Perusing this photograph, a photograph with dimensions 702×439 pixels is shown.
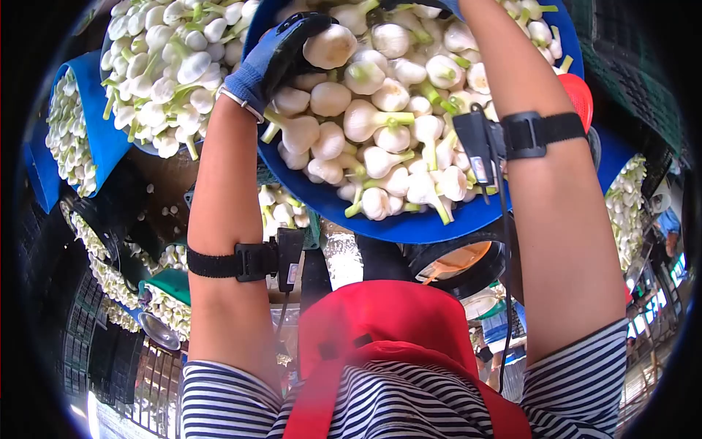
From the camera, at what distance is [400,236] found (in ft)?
1.374

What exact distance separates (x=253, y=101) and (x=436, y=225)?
0.391 m

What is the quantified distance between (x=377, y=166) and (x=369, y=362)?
0.269 metres

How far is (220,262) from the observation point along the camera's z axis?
0.564 ft

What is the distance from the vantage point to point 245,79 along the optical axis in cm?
16.3

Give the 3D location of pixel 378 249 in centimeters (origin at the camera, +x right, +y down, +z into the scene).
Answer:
(5.4, 7.3, 59.2)

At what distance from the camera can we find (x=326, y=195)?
0.396 meters

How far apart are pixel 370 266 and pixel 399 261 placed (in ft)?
0.265

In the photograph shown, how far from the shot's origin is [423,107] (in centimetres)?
30.5

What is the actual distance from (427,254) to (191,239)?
0.534 meters

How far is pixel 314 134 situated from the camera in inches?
10.90

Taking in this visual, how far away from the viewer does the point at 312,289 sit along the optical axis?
0.716 m

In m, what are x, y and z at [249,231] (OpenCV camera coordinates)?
(-0.103, 0.009, 0.197)

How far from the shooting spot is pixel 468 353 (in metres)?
0.364

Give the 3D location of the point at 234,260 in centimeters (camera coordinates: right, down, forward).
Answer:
(-11.2, 3.5, 18.0)

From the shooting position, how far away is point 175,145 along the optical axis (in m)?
0.382
